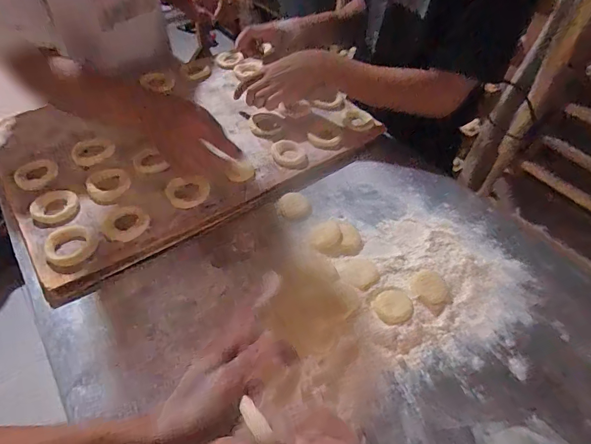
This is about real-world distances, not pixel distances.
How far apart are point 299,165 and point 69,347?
0.423m

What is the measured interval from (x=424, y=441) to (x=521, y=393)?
13.1cm

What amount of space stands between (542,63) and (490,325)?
46.53 inches

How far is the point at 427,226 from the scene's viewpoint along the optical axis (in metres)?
0.590

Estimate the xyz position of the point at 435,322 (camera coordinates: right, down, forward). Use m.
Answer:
(0.175, 0.126, 0.479)

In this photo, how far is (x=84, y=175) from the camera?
60.0cm

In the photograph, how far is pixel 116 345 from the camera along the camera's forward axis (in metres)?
0.447

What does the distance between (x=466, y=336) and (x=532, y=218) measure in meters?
1.509

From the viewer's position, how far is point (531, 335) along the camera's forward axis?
0.481 m

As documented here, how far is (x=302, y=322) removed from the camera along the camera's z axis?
18.15 inches

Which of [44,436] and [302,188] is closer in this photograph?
[44,436]

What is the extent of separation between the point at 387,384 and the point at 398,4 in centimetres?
58.1

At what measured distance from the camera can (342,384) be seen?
1.391 feet

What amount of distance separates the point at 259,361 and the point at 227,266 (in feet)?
0.779

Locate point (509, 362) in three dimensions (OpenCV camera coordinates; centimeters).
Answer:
(25.5, 16.7, 45.7)

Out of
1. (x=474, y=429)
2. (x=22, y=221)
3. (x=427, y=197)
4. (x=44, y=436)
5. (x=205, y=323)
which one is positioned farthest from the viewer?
(x=427, y=197)

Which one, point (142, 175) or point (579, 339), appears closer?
point (579, 339)

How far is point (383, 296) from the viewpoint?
0.490 m

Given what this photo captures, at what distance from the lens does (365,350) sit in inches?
17.71

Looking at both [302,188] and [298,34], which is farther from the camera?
[298,34]

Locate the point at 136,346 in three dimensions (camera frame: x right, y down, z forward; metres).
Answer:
(-0.187, 0.146, 0.448)

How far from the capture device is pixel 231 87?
79.7 centimetres

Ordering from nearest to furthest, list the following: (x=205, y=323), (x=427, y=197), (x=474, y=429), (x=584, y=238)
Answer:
(x=474, y=429)
(x=205, y=323)
(x=427, y=197)
(x=584, y=238)
